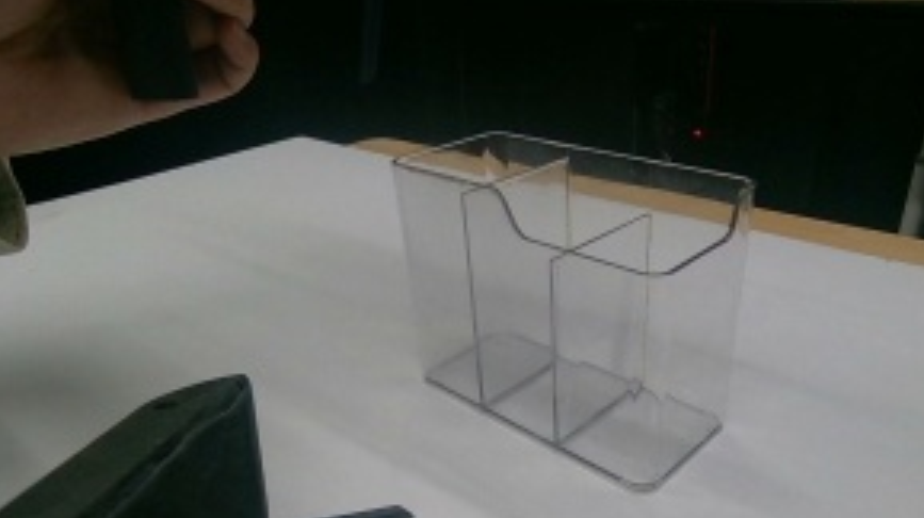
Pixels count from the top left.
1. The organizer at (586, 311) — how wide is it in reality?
13.4 centimetres.
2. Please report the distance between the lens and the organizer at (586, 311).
22.9 centimetres.
